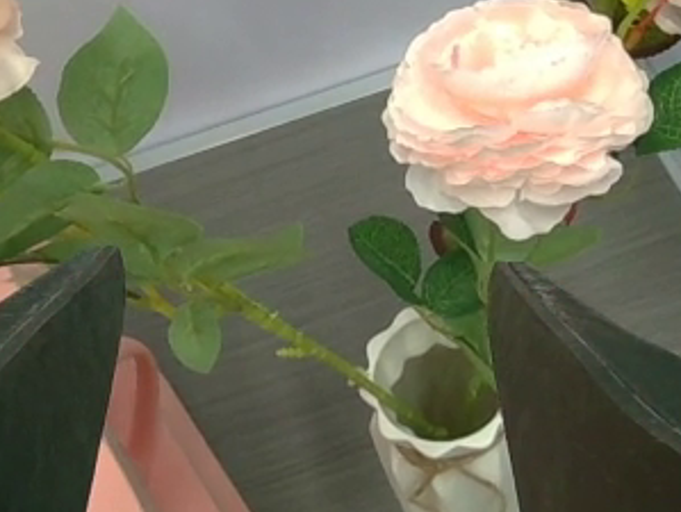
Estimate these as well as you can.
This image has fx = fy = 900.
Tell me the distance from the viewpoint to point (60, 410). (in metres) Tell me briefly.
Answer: In this image, the depth of point (60, 410) is roughly 0.117 m.
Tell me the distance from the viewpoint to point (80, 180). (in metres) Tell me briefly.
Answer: In this image, the depth of point (80, 180) is roughly 0.242 m.
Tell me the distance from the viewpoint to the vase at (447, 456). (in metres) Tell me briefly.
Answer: In this image, the depth of the vase at (447, 456) is roughly 0.380 m.
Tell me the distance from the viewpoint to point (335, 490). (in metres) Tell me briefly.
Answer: In this image, the depth of point (335, 490) is roughly 0.620 m.
